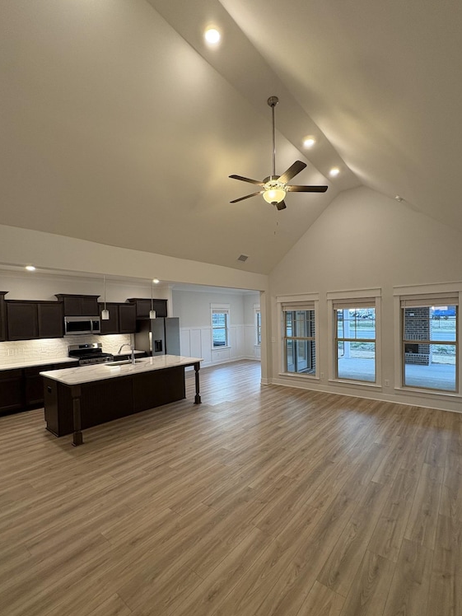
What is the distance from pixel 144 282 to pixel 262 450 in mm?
5712

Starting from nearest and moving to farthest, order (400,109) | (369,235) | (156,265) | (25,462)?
(400,109) < (25,462) < (156,265) < (369,235)

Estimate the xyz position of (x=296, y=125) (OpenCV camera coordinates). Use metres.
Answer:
(0.84, -2.30, 3.81)

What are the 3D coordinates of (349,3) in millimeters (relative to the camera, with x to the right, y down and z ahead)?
(630, -1603, 1623)

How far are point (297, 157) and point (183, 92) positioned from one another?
221cm

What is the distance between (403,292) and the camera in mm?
5514

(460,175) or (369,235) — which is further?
(369,235)

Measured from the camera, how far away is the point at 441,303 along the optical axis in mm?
5185

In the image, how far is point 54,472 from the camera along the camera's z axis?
3.24 meters

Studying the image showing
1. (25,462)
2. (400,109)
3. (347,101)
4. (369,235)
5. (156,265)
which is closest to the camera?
(400,109)

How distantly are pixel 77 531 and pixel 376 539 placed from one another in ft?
7.89

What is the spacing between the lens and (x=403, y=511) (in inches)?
96.1

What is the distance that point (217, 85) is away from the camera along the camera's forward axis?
312cm

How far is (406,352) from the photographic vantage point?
5565 millimetres

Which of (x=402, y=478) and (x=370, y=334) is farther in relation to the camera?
(x=370, y=334)

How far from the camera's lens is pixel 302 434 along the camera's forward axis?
415 centimetres

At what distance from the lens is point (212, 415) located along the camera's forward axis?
16.7 feet

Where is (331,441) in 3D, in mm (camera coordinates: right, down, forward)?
(1399, 1871, 3880)

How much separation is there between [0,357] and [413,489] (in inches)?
283

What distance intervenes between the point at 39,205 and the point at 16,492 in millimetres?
3101

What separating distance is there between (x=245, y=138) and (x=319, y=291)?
384 cm

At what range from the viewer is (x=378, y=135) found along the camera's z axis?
2.98 m
